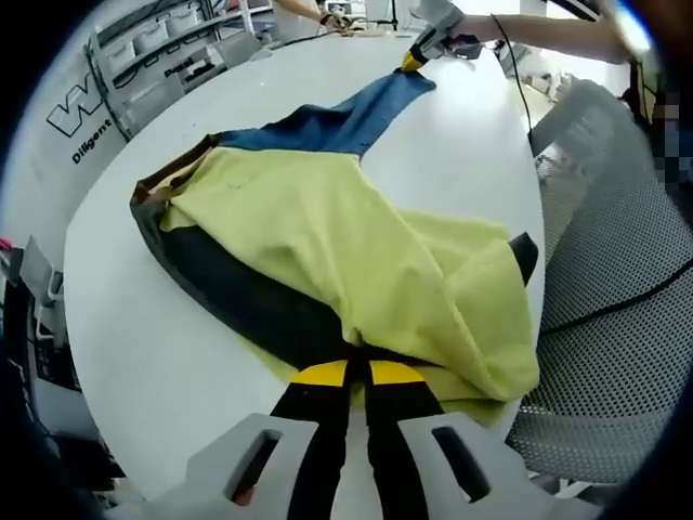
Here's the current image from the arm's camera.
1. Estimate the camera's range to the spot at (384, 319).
11.0 centimeters
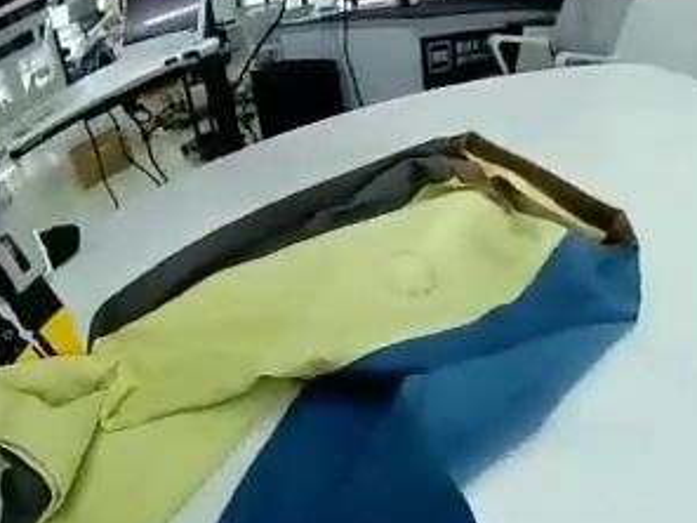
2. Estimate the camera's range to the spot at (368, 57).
220.5 centimeters
